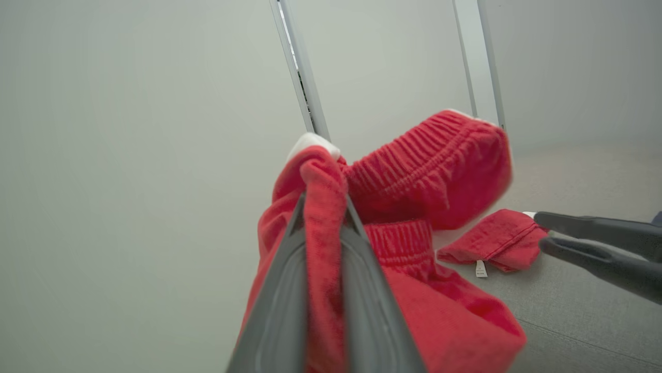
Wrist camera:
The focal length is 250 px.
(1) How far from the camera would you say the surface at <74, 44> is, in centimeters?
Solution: 45.3
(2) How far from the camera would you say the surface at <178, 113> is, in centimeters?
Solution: 56.9
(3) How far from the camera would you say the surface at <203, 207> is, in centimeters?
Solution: 60.4
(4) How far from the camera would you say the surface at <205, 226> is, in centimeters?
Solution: 60.5
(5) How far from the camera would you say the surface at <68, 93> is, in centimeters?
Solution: 45.2
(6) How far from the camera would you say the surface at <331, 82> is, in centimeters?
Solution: 82.6
